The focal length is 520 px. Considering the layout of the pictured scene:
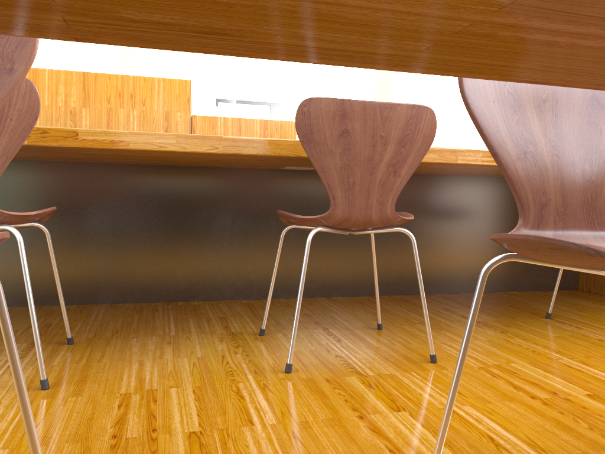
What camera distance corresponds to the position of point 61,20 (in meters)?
0.35

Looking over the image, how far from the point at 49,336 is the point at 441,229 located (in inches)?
66.5

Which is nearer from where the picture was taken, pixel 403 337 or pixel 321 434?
pixel 321 434

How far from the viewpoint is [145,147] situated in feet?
4.57

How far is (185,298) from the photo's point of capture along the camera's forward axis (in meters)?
2.16

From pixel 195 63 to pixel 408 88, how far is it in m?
4.65

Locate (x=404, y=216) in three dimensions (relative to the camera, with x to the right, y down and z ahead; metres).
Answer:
(0.30, -0.03, 1.54)

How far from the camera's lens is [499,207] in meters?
2.53

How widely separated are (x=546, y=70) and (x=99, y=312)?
71.9 inches

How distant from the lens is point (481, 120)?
80 cm

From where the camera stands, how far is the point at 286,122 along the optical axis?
2457mm

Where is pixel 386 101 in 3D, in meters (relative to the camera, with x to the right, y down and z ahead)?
(0.44, -0.66, 2.76)

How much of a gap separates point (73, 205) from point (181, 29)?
1851 millimetres

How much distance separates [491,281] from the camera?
8.34ft

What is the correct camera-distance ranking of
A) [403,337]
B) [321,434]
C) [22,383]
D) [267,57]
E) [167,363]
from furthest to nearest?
[403,337]
[167,363]
[321,434]
[22,383]
[267,57]

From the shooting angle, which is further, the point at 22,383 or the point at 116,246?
the point at 116,246

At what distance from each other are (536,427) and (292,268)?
1356 millimetres

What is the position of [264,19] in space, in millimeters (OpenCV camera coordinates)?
(-24, -133, 335)

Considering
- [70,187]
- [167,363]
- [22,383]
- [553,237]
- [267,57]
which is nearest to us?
[267,57]

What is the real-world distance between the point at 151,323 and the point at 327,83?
5.92 m

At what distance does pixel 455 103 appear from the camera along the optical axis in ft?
19.0

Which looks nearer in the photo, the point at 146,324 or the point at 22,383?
the point at 22,383

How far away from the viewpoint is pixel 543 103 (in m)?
0.85
